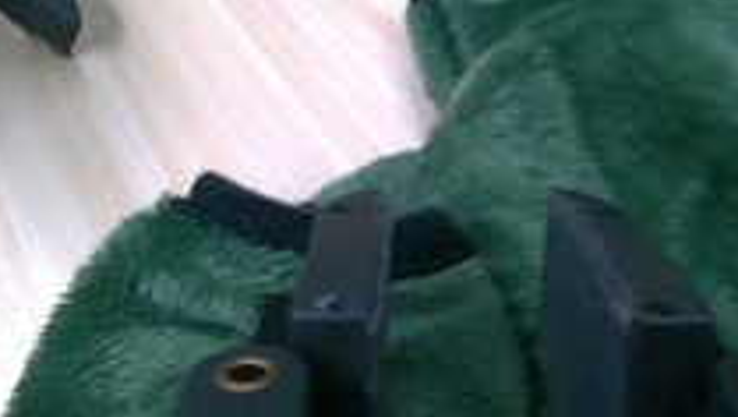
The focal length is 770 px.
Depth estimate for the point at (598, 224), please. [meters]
0.089m
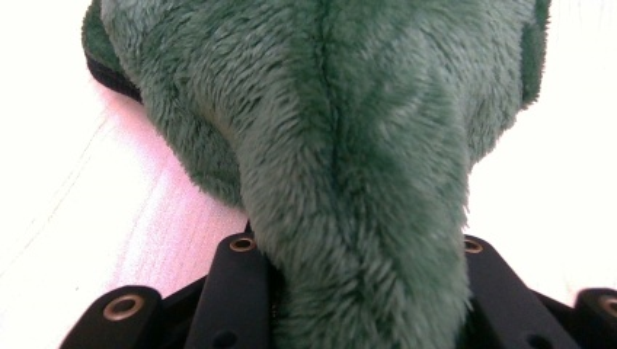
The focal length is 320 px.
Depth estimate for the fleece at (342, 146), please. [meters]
0.065m
